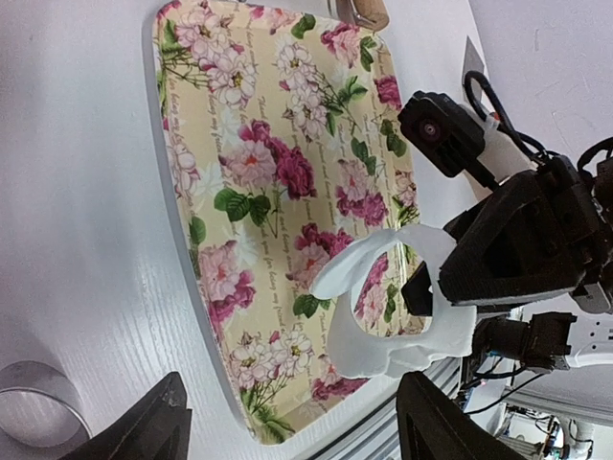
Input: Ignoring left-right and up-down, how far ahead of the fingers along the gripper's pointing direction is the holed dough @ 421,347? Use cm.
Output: 4.0
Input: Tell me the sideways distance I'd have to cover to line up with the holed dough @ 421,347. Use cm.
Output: right by 5.9
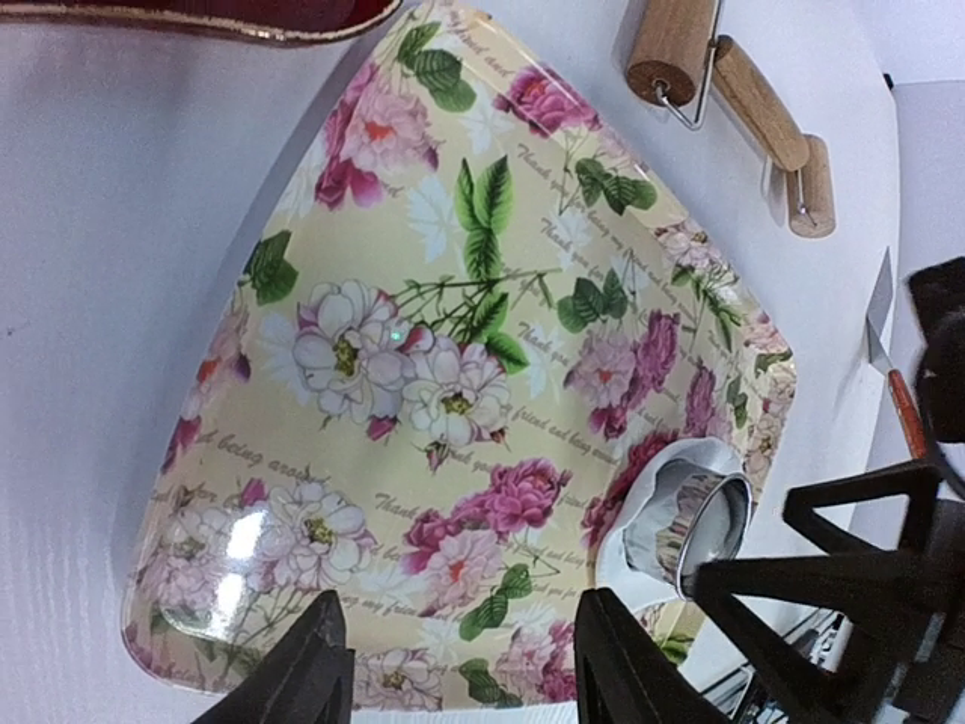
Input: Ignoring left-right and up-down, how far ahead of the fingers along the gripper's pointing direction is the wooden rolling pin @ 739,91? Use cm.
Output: 17.8
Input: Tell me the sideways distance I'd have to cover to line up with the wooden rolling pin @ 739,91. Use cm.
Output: right by 13.1
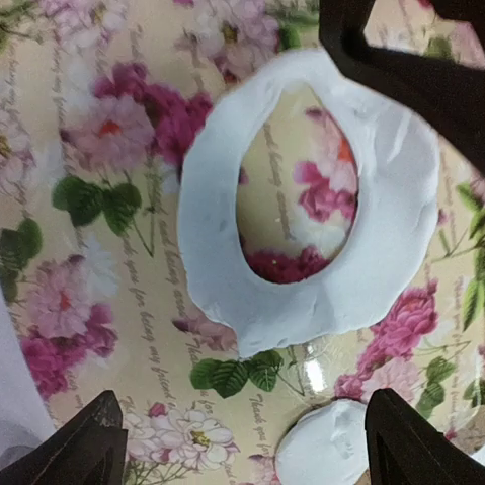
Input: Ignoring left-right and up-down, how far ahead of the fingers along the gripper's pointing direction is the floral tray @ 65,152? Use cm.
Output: 5.9
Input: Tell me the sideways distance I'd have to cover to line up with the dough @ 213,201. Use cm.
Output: left by 1.3
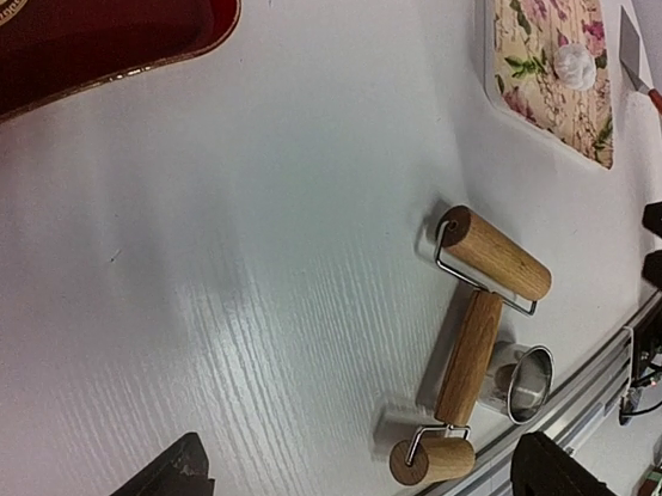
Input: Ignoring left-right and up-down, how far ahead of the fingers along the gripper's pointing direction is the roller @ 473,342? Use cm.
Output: 14.0
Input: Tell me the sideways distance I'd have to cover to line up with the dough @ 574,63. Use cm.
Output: right by 18.3
